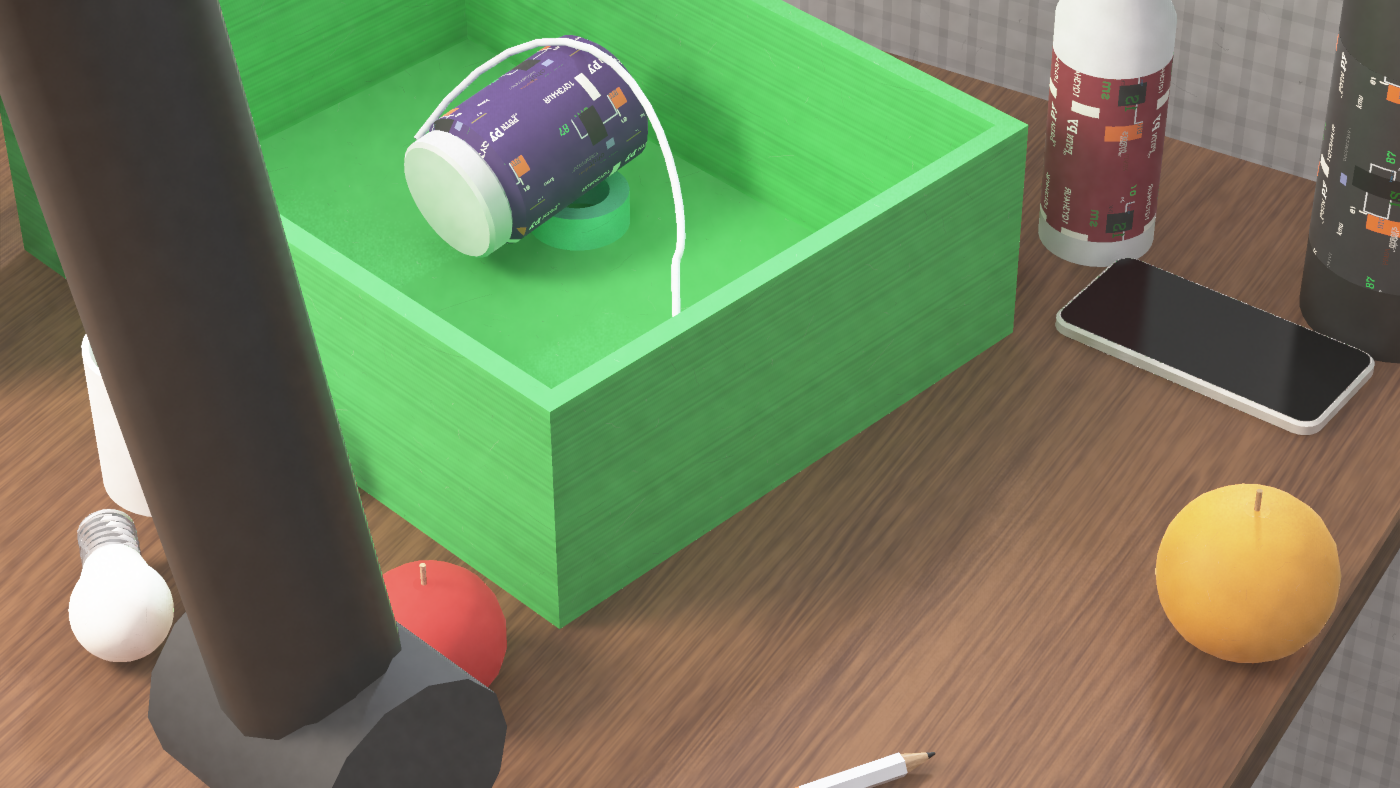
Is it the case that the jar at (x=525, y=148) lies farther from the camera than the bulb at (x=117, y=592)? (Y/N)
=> Y
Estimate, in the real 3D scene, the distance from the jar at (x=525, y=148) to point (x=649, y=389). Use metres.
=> 0.23 meters
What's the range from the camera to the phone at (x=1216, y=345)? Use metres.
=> 1.44 meters
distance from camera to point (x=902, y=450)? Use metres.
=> 1.39 meters
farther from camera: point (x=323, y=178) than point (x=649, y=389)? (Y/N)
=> Y
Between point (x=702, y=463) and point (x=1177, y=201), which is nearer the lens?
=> Point (x=702, y=463)
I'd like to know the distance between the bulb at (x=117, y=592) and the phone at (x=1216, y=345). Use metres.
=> 0.54 meters
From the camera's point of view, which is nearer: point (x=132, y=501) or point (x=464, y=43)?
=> Point (x=132, y=501)
